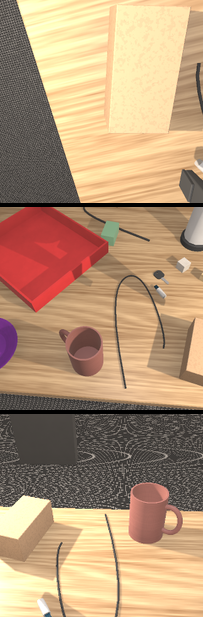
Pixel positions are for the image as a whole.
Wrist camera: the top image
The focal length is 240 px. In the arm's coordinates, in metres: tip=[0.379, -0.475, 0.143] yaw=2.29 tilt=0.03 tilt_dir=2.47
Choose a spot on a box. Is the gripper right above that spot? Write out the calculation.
Box: pixel (143, 66)
Where the gripper would land: (83, 89)
Error right in the image ≈ 0.059 m
Error up in the image ≈ 0.040 m
Image right, in the arm's axes = (cos(yaw), sin(yaw)) = (cos(2.29), sin(2.29)) = (-0.659, 0.752)
Image up, in the arm's axes = (-sin(yaw), cos(yaw)) = (-0.752, -0.659)
Move = error right × image right + error up × image up = 0.059 × (-0.659, 0.752) + 0.040 × (-0.752, -0.659) = (-0.069, 0.018) m
Target = tip + move = (0.379, -0.475) + (-0.069, 0.018) = (0.310, -0.457) m
Distance to move = √((-0.069)² + 0.018²) = 0.071 m
Lined up (within 0.02 m)? 0.071 ≥ 0.02, so no
